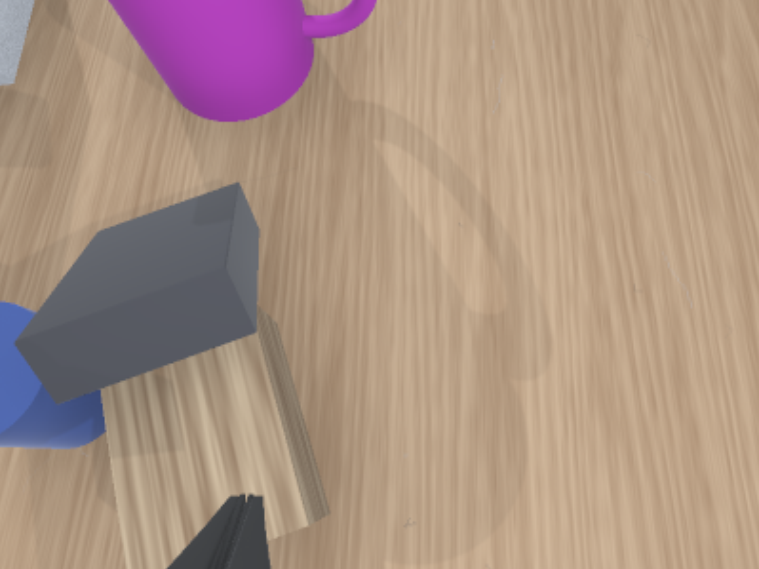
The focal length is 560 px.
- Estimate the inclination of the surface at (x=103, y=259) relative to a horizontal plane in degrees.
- about 43 deg
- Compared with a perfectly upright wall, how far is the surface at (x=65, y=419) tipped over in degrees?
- about 0 deg
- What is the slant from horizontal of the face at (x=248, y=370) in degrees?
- about 0 deg
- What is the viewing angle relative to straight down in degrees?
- about 18 deg
